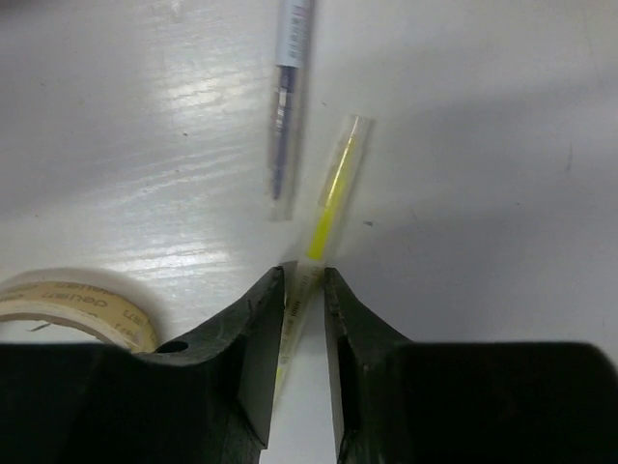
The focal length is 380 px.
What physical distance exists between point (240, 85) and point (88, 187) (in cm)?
6.9

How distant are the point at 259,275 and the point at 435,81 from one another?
0.316 feet

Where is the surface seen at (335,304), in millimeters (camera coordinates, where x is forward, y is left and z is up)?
(104, -5, -20)

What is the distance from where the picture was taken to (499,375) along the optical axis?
3.2 centimetres

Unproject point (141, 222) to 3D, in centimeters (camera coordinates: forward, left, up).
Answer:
(14.5, 6.7, 0.3)

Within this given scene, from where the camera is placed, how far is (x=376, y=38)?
0.128 metres

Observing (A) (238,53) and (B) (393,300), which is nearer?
(A) (238,53)

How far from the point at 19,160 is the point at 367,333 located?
14.2 centimetres

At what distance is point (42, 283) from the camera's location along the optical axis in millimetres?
150

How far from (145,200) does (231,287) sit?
0.153 ft

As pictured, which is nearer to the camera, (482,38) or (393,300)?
(482,38)

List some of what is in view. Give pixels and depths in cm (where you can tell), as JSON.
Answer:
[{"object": "tape roll", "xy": [77, 310], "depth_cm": 14.2}, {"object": "blue pen", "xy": [285, 97], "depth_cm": 13.3}, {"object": "clear yellow pen", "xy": [334, 188]}]

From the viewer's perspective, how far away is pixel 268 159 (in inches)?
5.45

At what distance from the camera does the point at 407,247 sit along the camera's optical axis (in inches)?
5.80

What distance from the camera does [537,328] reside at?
156 mm

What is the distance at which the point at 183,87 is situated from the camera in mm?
132

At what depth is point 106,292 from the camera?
0.151m
